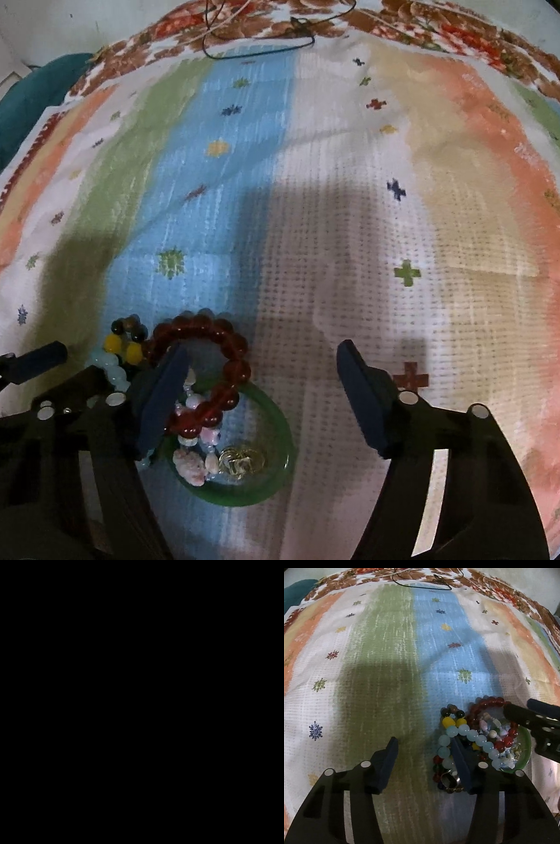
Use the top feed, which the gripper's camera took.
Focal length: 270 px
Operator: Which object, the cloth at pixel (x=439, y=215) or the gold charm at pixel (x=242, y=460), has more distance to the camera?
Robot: cloth
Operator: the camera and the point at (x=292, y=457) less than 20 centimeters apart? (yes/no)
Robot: Yes
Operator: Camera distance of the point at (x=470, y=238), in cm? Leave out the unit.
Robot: 13.7
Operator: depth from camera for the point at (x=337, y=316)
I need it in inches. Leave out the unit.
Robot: 5.2
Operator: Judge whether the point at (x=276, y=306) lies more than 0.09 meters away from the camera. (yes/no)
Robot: Yes
